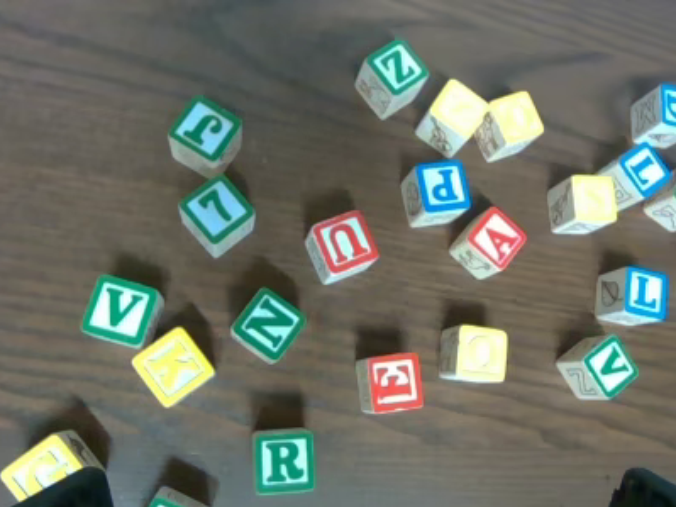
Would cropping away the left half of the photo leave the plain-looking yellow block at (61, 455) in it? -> no
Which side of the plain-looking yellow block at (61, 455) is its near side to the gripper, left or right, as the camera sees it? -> right
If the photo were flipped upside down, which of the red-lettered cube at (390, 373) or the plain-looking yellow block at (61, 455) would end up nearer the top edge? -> the plain-looking yellow block
